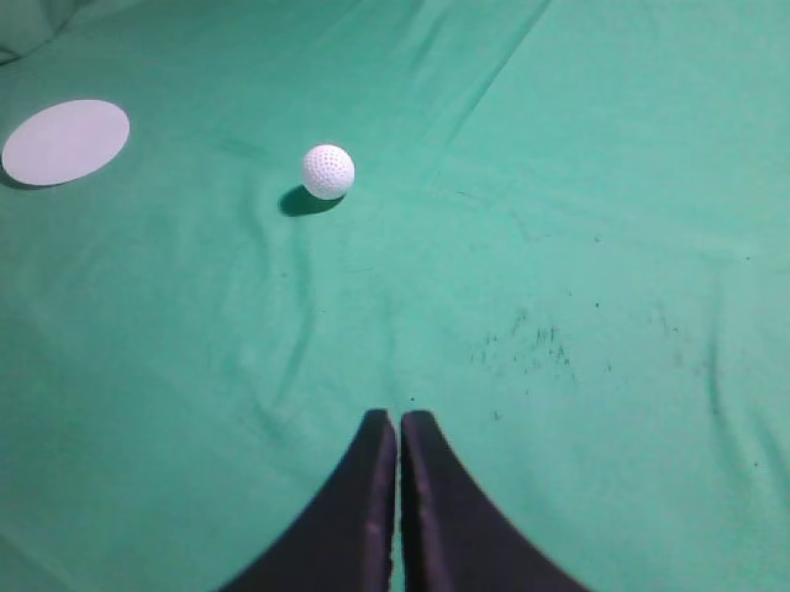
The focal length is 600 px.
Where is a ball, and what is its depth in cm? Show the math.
Position in the image: (330, 172)
Endpoints: (328, 144), (328, 200)
Apparent size = 200 - 144 = 56 px
True size: about 4.0 cm
Depth = focal length * true size / apparent size = 600 * 4.0 / 56 = 42.9 cm
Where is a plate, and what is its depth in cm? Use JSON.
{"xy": [66, 141], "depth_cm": 58.0}
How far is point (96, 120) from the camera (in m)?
0.599
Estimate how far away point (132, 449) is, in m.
0.350
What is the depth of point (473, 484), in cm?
8.8
